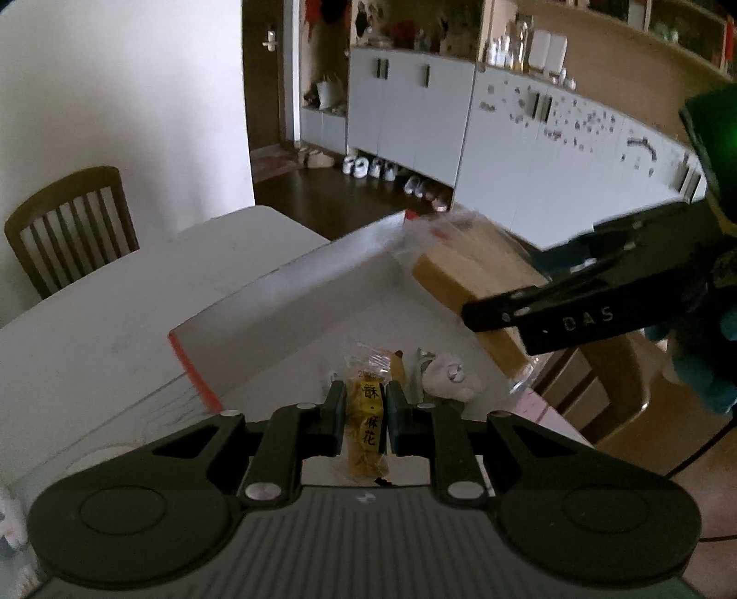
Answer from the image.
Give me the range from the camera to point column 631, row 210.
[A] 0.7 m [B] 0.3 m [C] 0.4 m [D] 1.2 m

D

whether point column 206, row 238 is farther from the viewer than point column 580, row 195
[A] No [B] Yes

A

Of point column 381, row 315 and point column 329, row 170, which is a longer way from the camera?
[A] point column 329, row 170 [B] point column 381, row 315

A

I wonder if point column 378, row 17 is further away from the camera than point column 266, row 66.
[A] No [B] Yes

A

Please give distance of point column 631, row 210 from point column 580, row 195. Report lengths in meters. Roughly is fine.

0.3 m.

